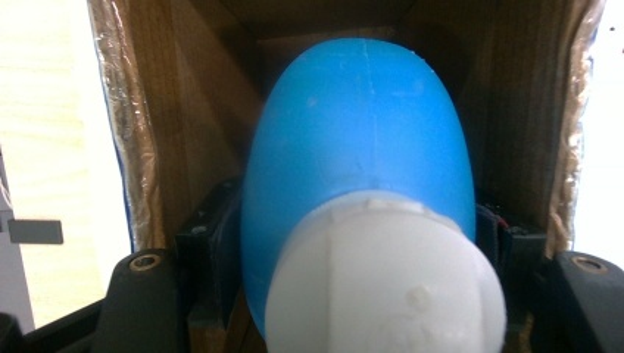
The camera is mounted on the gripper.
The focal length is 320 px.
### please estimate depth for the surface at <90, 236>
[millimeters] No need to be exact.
267mm

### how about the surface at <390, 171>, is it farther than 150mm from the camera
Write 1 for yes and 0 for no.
0

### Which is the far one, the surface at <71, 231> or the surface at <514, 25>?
The surface at <71, 231>

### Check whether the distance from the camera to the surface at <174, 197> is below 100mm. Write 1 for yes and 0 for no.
1

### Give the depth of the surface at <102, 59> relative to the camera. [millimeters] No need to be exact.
64mm

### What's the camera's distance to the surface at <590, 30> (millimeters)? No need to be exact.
63mm

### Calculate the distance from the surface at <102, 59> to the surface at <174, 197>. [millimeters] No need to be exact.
32mm

